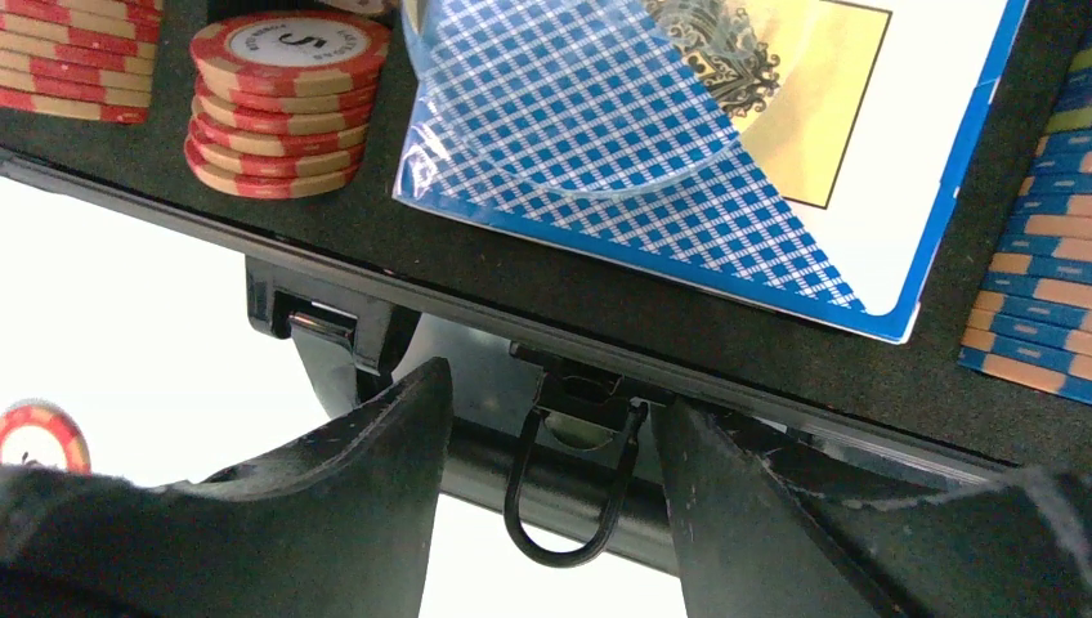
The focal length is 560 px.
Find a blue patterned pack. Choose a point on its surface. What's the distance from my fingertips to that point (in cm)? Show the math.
Where the fingertips would meet: at (548, 375), depth ~ 14.9 cm
Blue patterned pack: at (623, 148), depth ~ 9.9 cm
Ahead = object depth - fingertip depth = 9.9 - 14.9 = -5.0 cm
Right of the fingertips ~ 1.4 cm
Down from the fingertips ~ -4.6 cm
Straight-line distance = sqrt(ahead**2 + right**2 + down**2) = sqrt((-5.0)**2 + 1.4**2 + (-4.6)**2) = 6.9 cm
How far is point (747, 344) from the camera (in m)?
0.10
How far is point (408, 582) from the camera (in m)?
0.10
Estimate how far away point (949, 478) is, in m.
0.11
